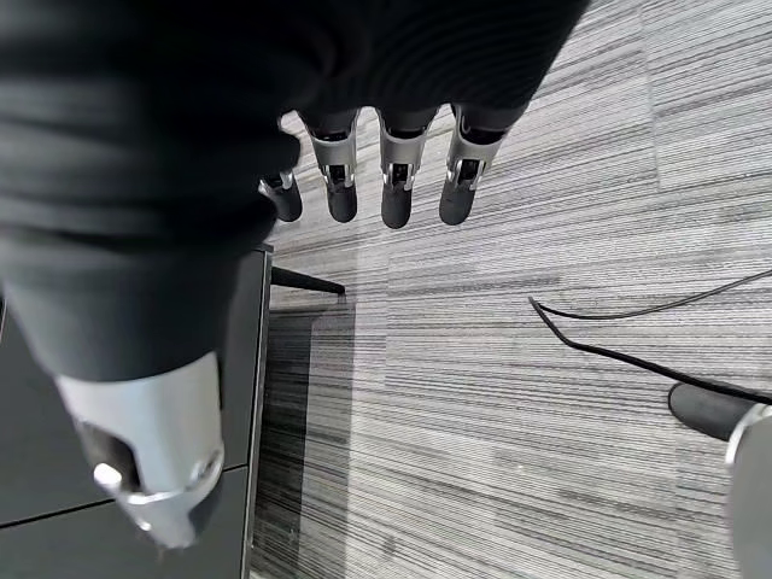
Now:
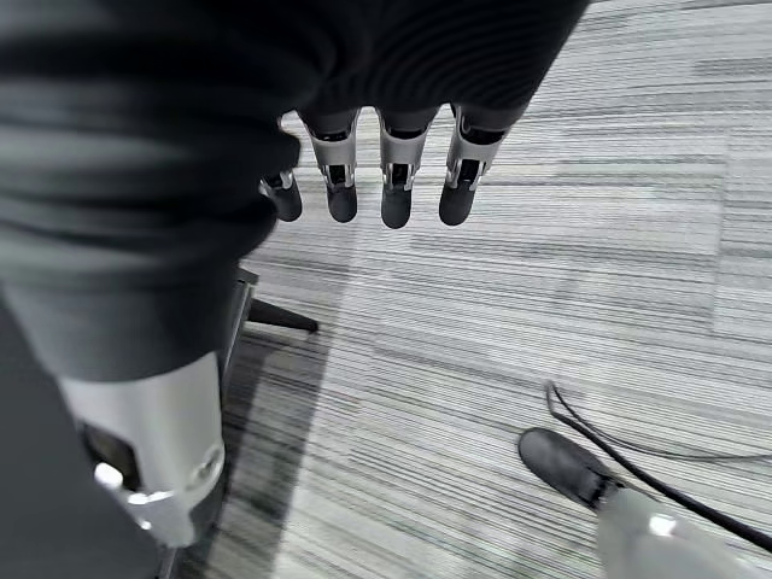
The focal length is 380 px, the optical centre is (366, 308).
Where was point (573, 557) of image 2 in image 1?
[576, 418]
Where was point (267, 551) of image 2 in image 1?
[342, 470]
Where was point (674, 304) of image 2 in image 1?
[622, 176]
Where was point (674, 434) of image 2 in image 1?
[644, 289]
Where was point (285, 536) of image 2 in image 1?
[352, 455]
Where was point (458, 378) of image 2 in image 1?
[456, 296]
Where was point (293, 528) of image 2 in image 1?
[356, 448]
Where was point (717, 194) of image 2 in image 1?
[641, 68]
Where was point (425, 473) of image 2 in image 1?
[444, 380]
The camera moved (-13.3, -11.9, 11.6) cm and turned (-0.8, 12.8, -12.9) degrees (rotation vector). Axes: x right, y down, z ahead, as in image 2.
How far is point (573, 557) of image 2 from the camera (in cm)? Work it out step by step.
In image 1: (576, 418)
Lens distortion: small
Without the rotation = (576, 418) rotated by (0.8, -12.8, 12.9) degrees = (450, 435)
Shift in x = 450 − 573 = -123 px
Pixels from centre = 450 − 366 = 84 px
Depth = (focal length × move right − pixels from centre × move ahead) ÷ shift = (380 × (-13.3) − 84 × 11.6) ÷ (-123) = (-5054 − 974.4) ÷ (-123) = -6028.4 ÷ (-123) = 49.0 cm
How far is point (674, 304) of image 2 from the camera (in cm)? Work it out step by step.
In image 1: (622, 176)
Lens distortion: small
Without the rotation = (622, 176) rotated by (0.8, -12.8, 12.9) degrees = (534, 231)
Shift in x = 534 − 674 = -140 px
Pixels from centre = 534 − 366 = 168 px
Depth = (focal length × move right − pixels from centre × move ahead) ÷ shift = (380 × (-13.3) − 168 × 11.6) ÷ (-140) = (-5054 − 1948.8) ÷ (-140) = -7002.8 ÷ (-140) = 50.0 cm
